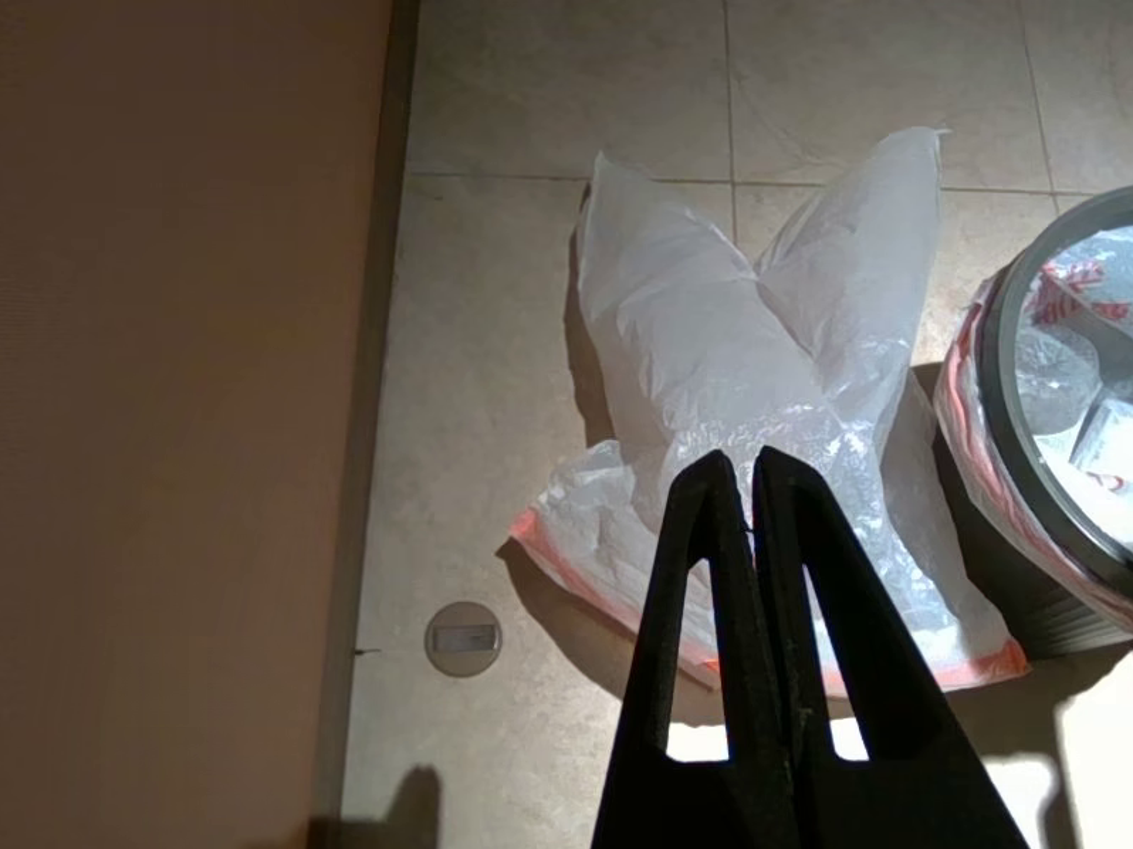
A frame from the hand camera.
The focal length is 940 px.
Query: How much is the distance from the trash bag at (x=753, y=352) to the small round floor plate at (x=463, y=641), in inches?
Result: Somewhere around 13.3 inches.
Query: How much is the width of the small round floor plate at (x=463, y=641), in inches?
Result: Probably around 2.4 inches.
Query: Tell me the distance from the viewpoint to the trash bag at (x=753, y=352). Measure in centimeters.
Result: About 62.1 centimeters from the camera.
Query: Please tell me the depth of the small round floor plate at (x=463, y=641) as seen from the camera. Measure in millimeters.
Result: 764 millimeters, roughly.
